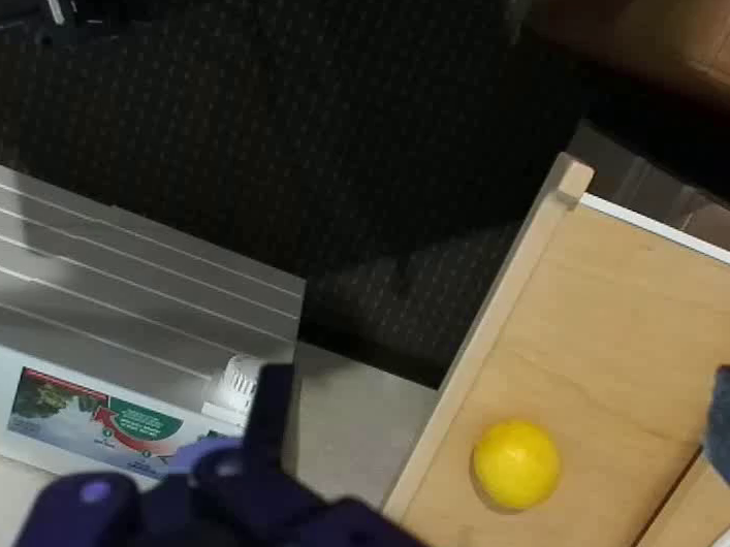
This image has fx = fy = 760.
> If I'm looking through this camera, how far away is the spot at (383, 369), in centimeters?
137.6
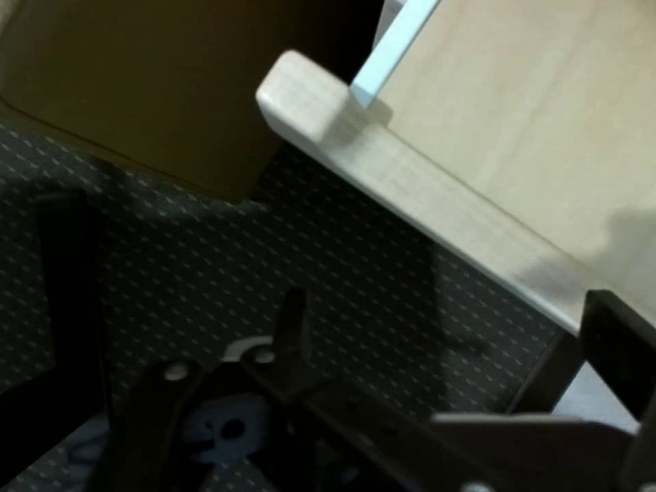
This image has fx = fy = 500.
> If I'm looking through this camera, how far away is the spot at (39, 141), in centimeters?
86.9
